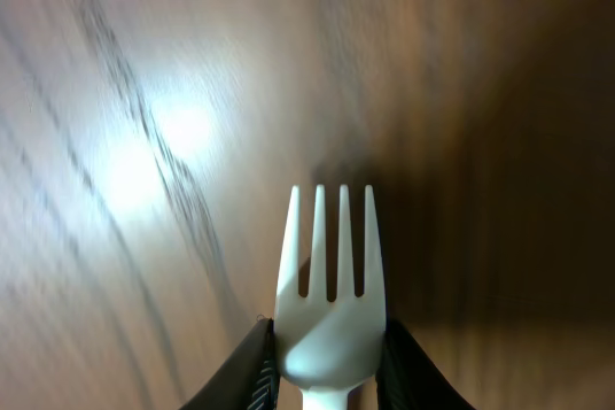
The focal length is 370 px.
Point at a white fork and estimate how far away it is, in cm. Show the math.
Pixel: (328, 332)
Opposite edges: (277, 299), (383, 299)
Apparent size = 383 − 277 = 106 px
True size ≈ 2.4 cm
Distance from the camera = focal length × true size ÷ apparent size = 370 × 2.4 ÷ 106 = 8.4 cm
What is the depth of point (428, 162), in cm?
8.4
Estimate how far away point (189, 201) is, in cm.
9.1
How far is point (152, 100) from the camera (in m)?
0.081
